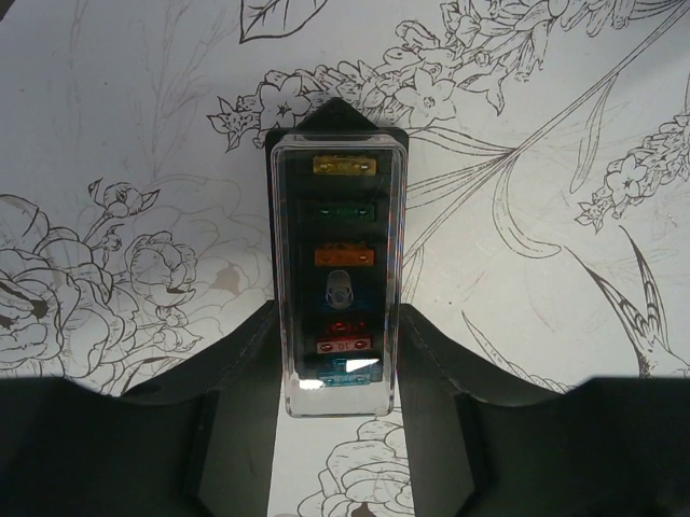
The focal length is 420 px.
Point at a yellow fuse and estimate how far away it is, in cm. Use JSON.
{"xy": [329, 166], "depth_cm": 13.0}
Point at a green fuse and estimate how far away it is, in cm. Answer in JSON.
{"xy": [325, 210], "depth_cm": 13.4}
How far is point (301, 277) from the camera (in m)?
0.140
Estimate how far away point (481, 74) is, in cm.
15.7
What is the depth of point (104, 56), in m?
0.143
